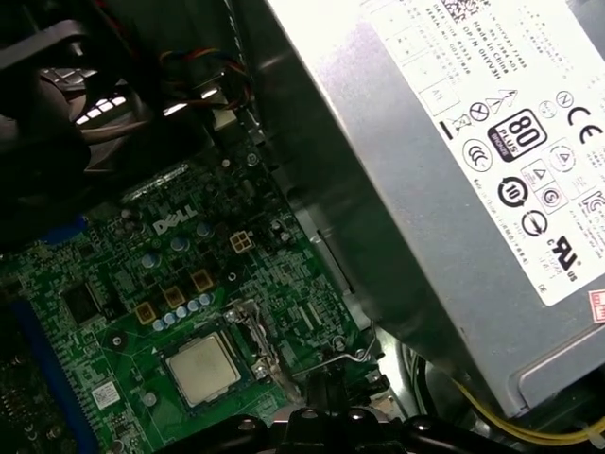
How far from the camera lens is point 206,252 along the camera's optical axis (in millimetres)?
219

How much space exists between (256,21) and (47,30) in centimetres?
5.0

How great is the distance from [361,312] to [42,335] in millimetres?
185

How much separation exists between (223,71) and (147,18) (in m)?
0.058

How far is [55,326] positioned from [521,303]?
9.26 inches

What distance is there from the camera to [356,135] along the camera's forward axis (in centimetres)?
8.3

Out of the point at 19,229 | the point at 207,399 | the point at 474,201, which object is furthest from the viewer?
the point at 207,399

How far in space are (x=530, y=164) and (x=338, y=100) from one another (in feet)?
0.148

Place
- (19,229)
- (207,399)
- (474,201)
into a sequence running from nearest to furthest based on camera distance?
(474,201), (19,229), (207,399)

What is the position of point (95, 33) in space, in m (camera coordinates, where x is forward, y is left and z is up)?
(0.092, 0.051, 0.050)

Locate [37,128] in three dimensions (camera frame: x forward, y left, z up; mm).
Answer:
(114, 81, 32)

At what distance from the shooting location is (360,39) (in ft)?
0.279

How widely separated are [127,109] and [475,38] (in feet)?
0.473

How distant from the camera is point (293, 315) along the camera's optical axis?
218mm

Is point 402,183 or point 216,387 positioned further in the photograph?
point 216,387

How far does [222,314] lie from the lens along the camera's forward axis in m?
0.216

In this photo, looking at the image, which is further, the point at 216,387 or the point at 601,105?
the point at 216,387

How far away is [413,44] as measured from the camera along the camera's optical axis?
0.278 ft

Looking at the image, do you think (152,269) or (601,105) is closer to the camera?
(601,105)

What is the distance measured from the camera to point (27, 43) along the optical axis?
8.1cm

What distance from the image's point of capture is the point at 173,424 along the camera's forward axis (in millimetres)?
210

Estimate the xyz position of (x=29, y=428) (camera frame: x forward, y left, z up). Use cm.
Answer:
(17.5, 12.8, -9.3)

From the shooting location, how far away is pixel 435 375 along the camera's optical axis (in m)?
0.225
